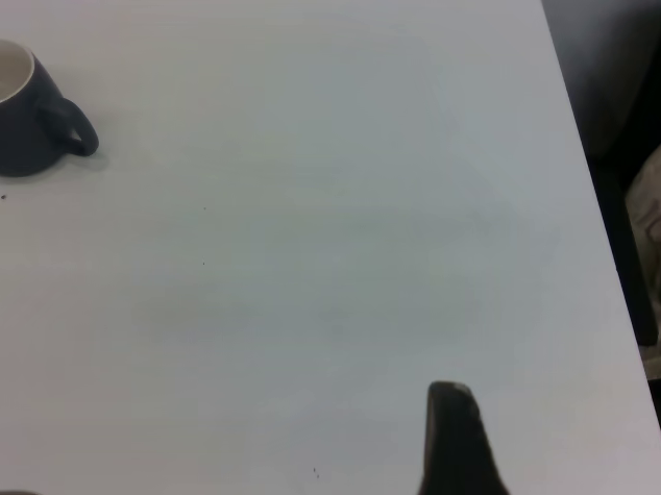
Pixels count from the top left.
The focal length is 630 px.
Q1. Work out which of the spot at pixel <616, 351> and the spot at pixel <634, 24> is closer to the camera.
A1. The spot at pixel <616, 351>.

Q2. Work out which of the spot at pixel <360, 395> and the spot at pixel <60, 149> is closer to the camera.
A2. The spot at pixel <360, 395>.

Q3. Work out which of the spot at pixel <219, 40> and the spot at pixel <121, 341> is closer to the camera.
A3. The spot at pixel <121, 341>.

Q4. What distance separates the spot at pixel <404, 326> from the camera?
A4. 19.9 inches.

